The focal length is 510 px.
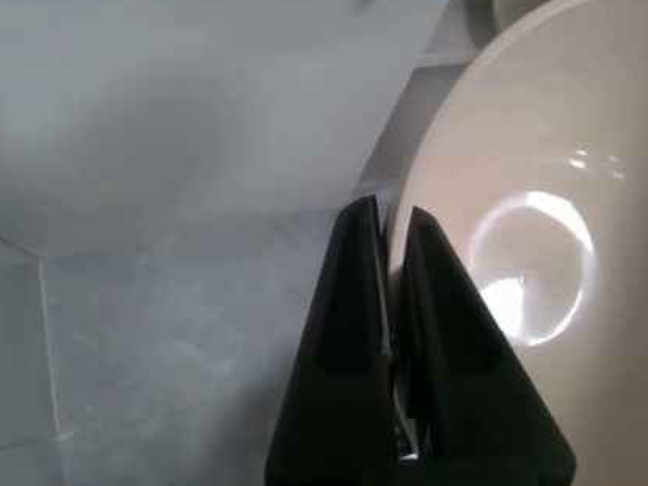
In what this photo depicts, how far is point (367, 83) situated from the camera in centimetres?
35.6

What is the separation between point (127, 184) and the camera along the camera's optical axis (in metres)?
0.432

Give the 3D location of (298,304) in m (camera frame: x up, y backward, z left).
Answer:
(-0.090, -0.740, 0.035)

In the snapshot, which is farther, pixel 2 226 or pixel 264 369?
pixel 264 369

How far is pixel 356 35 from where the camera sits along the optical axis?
289mm

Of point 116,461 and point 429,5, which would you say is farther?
point 116,461

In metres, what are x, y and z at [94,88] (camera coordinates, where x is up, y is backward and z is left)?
(0.083, -0.281, 0.123)

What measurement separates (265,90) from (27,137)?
14.7 cm

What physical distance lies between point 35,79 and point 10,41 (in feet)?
0.104

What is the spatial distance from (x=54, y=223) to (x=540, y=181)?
0.460 meters

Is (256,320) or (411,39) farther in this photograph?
(256,320)

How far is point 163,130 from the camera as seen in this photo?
35.2 centimetres

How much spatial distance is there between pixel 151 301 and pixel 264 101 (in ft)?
1.506

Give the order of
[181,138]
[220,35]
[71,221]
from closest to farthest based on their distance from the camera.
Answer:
[220,35]
[181,138]
[71,221]

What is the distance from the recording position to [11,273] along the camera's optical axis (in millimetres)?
629

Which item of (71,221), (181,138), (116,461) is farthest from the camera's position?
(116,461)

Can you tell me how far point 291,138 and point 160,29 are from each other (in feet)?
0.606

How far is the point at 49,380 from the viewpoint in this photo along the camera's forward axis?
68.5 centimetres

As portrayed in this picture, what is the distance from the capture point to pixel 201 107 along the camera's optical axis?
1.089 feet

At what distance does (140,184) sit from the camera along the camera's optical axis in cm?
43.8

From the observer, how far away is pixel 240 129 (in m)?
0.379

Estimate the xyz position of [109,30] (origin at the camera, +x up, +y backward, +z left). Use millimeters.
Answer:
(96, -235, 97)

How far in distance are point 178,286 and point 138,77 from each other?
48.2 centimetres
